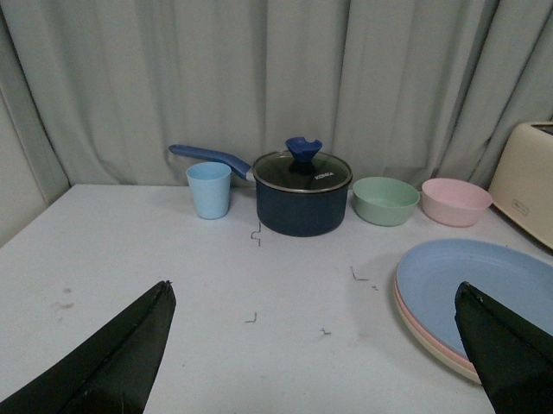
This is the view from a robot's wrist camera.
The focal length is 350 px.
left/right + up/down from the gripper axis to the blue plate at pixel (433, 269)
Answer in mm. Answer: Move 211 millimetres to the right and 240 millimetres down.
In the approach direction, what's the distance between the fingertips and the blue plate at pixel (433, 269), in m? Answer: Roughly 0.298 metres ahead of the tips.
